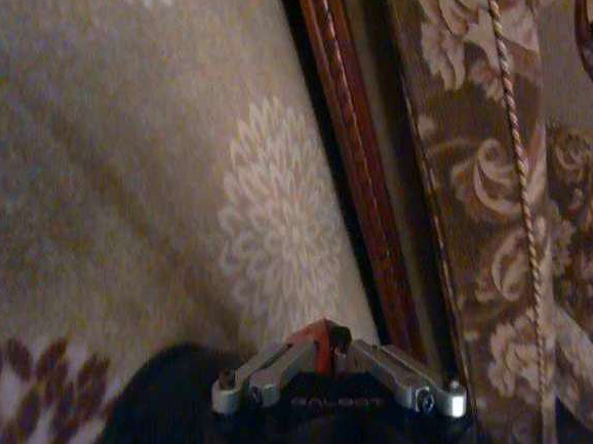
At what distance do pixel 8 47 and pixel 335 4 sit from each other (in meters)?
0.507

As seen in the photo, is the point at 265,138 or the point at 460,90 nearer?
the point at 460,90

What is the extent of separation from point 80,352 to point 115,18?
0.302 meters

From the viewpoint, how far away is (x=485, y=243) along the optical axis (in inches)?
25.54

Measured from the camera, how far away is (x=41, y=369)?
1.089 feet

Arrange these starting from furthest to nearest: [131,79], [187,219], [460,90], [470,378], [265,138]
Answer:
[470,378]
[265,138]
[460,90]
[187,219]
[131,79]

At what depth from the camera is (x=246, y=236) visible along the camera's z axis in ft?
1.942

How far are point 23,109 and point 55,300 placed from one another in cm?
14.6

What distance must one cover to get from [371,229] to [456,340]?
281 millimetres

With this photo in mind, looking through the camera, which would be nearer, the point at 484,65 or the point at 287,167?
the point at 484,65

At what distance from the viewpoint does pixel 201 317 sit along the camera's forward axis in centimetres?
49.9

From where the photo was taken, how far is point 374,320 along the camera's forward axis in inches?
42.48

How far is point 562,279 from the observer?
1.259 m

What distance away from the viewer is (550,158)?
112.2cm

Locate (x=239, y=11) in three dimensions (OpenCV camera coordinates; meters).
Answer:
(-0.105, -0.293, 0.623)

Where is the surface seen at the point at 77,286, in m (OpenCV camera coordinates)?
(-0.234, 0.052, 0.366)

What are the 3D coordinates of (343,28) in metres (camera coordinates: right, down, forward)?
(0.093, -0.288, 0.657)

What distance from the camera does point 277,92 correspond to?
0.700 m

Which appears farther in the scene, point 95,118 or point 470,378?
point 470,378

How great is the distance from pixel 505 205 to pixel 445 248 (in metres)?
0.127

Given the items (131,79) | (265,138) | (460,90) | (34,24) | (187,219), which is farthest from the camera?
(265,138)

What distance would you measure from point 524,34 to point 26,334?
2.371 feet

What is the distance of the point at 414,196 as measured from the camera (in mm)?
753
